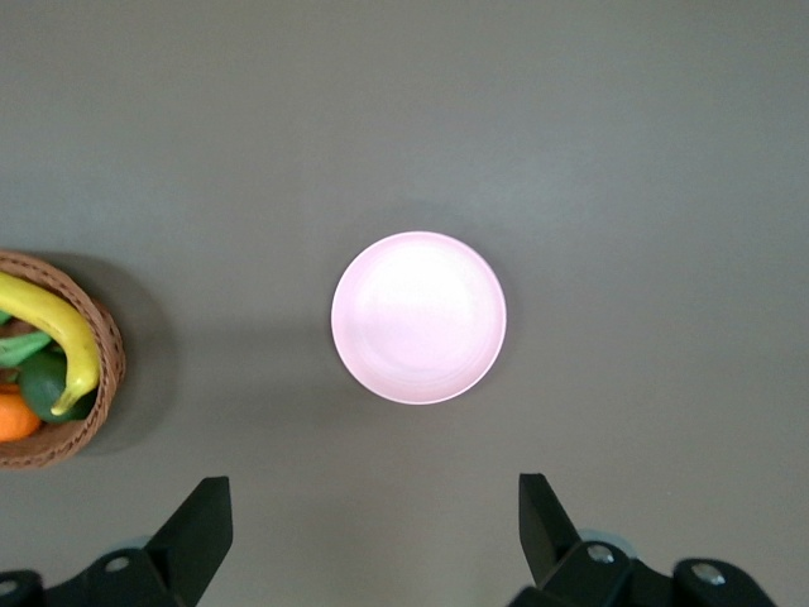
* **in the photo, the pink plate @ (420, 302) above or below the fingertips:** above
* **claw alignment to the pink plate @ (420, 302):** 29 mm right, then 15 mm up
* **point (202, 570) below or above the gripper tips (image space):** below
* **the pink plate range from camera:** 570 mm
